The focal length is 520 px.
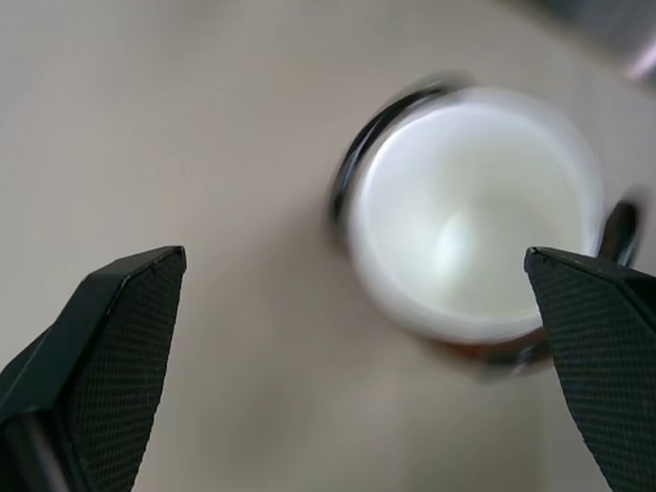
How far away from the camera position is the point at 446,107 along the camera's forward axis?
187mm

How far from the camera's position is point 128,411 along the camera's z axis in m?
0.074

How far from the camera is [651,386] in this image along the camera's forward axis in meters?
0.071

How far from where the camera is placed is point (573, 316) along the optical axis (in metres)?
0.091

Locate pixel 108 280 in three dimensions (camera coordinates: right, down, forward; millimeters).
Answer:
(-32, 5, 74)

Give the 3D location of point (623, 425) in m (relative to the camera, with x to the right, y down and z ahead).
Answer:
(0.042, 0.025, 0.076)

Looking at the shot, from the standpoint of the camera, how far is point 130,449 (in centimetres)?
7.6

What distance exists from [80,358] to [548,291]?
0.082m

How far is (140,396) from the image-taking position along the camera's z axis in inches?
3.10

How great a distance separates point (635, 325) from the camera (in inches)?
2.94

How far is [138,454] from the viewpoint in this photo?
0.080 metres

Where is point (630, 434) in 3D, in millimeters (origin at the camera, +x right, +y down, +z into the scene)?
(42, 26, 75)

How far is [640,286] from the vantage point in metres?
0.079
